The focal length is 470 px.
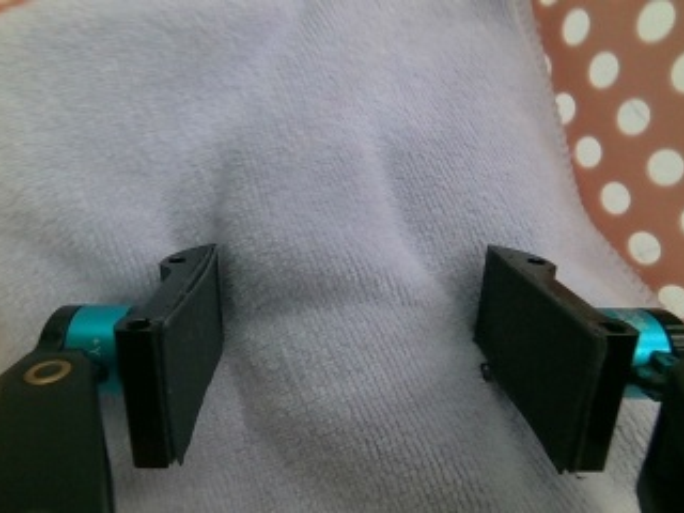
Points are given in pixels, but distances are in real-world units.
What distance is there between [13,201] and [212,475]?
75mm

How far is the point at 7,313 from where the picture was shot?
0.092m

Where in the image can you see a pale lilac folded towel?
(281, 137)

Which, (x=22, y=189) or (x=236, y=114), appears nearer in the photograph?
(x=22, y=189)

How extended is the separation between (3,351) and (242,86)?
0.088m

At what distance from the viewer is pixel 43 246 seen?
9.9cm

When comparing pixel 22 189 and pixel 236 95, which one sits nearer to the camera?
pixel 22 189

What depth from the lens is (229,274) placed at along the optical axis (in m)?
0.108

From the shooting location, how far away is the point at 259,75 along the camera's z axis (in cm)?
13.0

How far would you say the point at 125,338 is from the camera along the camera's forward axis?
0.219 ft

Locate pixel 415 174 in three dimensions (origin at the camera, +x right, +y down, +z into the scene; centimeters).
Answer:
(2.0, -2.2, 12.9)

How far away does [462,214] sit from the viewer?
4.94 inches

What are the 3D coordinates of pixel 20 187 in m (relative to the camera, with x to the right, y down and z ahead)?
(-0.073, -0.016, 0.100)

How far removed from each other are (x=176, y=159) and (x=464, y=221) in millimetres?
78

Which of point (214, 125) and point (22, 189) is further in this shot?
point (214, 125)

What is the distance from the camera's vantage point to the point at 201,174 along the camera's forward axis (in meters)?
0.118

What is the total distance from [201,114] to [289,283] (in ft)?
0.180

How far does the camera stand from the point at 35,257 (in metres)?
0.098
